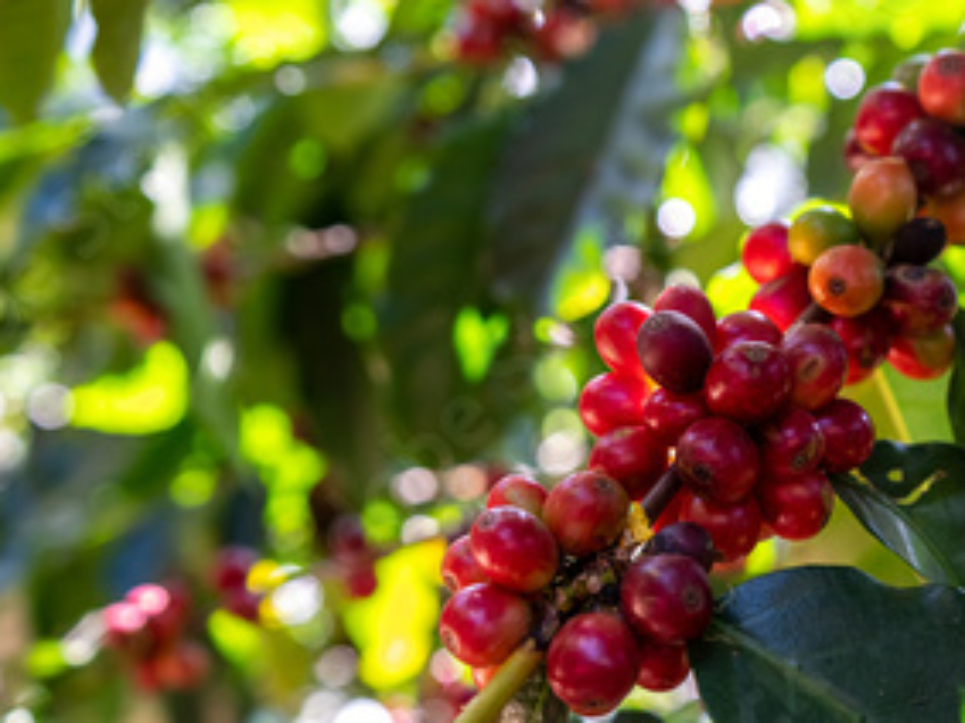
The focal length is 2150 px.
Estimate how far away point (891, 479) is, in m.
0.350
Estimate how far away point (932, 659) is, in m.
0.308
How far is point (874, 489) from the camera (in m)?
0.348
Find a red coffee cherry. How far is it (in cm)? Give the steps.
Position in the image: (595, 663)
Edges: (581, 714), (608, 615)
Size in pixels = sqrt((608 - 581)^2 + (714 - 615)^2) = 103 px
Real size: about 1.5 cm
Depth = focal length * real size / size in pixels = 2150 * 1.5 / 103 = 31.3 cm
